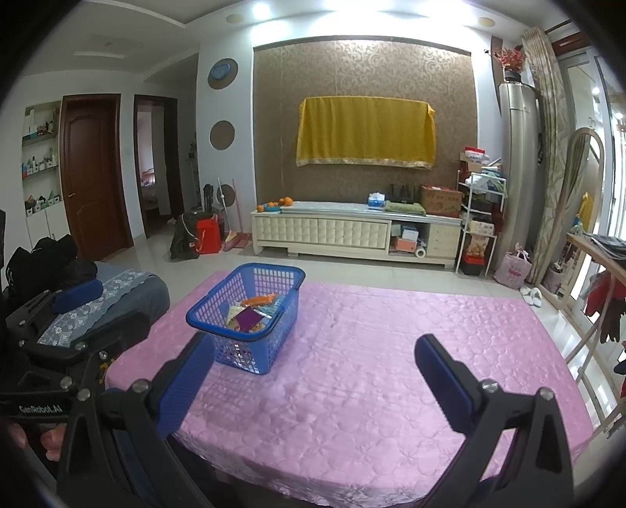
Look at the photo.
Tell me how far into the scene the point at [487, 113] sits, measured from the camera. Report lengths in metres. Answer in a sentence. Seen from the camera, the point at [487, 113] lies at a depth of 1.33 metres.
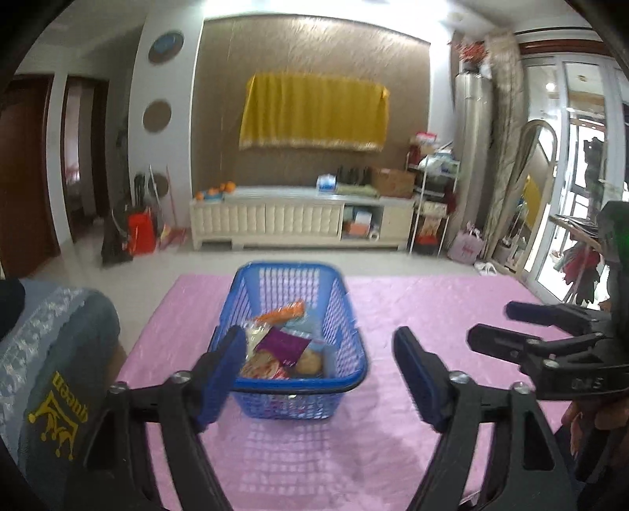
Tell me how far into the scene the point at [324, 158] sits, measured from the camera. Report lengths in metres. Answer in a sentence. Seen from the camera, the point at [324, 158] lies at a depth of 1.78 metres.
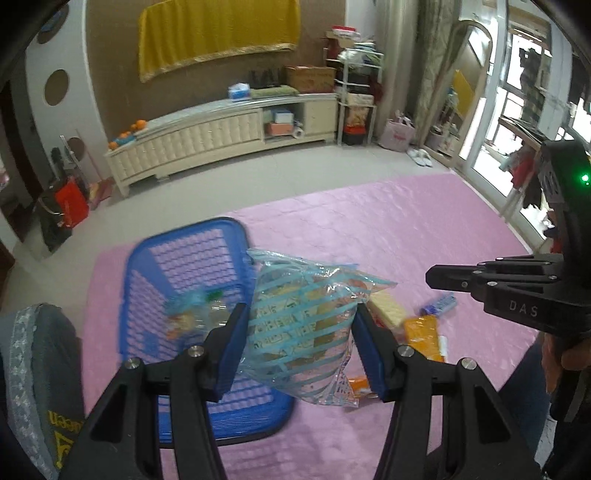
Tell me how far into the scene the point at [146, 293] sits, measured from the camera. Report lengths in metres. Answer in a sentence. Seen from the camera, the point at [146, 293] lies at a depth of 0.25 metres.
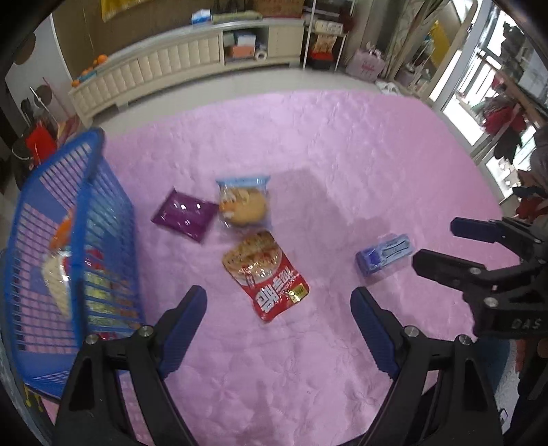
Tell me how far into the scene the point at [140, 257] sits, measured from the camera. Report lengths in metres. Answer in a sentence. Seen from the camera, the point at [140, 257] lies at a depth of 0.22 metres.
